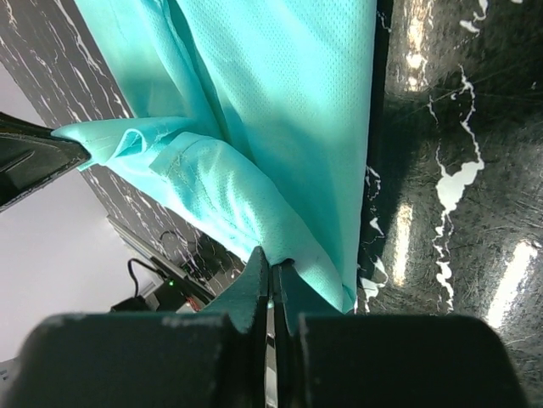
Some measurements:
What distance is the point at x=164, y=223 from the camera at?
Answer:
Roughly 49.2cm from the viewpoint.
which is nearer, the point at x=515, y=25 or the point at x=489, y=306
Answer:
The point at x=515, y=25 is closest.
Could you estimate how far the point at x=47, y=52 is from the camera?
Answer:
Looks like 36.5cm.
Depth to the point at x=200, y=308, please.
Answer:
Approximately 7.9cm.
